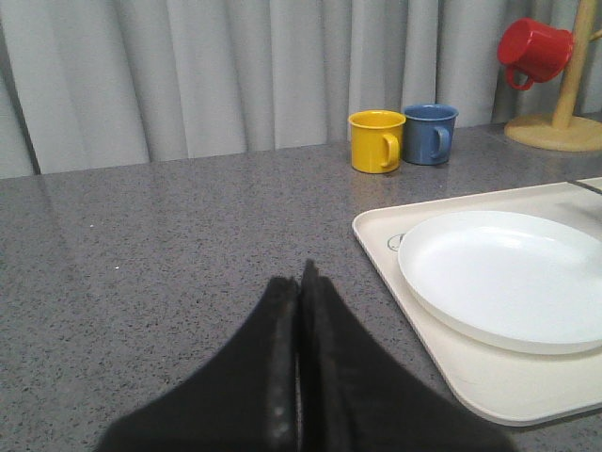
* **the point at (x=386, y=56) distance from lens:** 28.4 in.
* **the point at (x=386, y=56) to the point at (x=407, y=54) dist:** 1.5 in.
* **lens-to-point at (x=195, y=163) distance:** 27.9 in.
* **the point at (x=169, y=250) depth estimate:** 19.0 in.
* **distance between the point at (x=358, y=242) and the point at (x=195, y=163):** 13.3 in.
